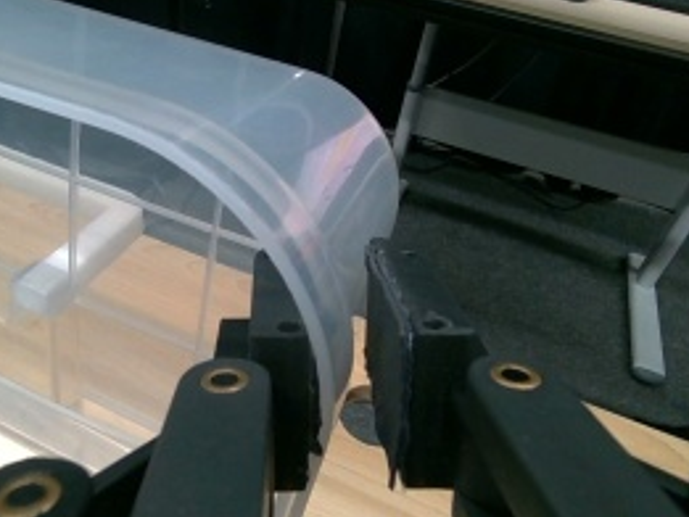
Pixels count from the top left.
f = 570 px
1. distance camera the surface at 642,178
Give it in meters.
The surface at 642,178 sits about 1.511 meters away.
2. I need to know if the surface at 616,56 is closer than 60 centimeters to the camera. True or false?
false
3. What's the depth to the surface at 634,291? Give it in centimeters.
It's 157.5 centimeters away.
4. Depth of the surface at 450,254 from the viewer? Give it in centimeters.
Looks like 162.4 centimeters.
